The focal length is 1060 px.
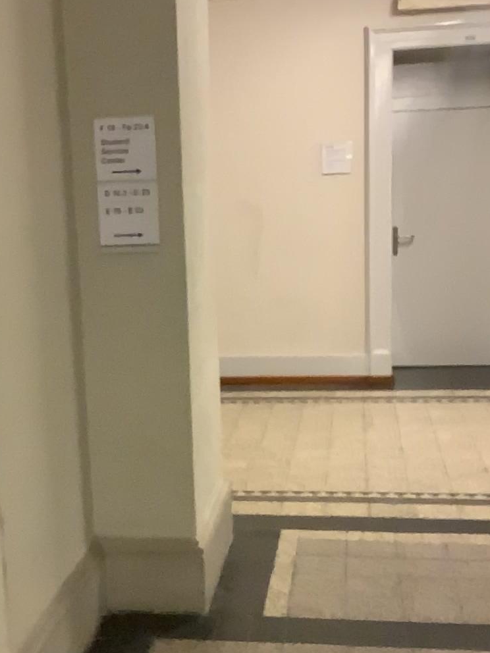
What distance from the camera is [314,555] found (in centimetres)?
425

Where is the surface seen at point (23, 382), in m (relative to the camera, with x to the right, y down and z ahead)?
(-0.63, 0.16, 2.97)

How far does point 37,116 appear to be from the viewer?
131 inches

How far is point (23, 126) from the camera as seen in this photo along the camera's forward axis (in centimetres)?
311

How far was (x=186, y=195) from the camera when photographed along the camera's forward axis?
3787 millimetres

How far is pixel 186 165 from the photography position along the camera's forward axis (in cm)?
379

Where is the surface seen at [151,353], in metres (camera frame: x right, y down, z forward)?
(-0.33, 0.09, 3.71)

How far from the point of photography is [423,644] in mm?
3447

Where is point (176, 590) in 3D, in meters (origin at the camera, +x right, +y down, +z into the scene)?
(-0.24, 0.94, 3.72)

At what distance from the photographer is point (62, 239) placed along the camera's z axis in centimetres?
344

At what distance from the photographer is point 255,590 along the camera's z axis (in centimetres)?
391

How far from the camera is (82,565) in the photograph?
3.46 meters
